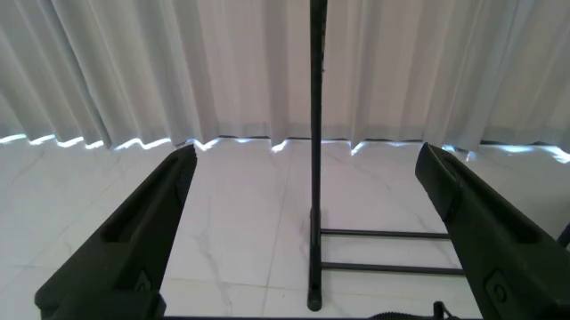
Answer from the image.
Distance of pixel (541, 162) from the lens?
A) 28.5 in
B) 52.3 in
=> B
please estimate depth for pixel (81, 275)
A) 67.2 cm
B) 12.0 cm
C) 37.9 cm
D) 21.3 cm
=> B
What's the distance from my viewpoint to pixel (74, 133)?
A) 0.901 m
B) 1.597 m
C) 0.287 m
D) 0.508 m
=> B
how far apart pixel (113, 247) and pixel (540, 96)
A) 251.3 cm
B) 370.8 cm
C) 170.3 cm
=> C
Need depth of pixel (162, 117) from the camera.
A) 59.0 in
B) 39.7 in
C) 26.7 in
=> A
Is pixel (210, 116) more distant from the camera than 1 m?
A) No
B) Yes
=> B
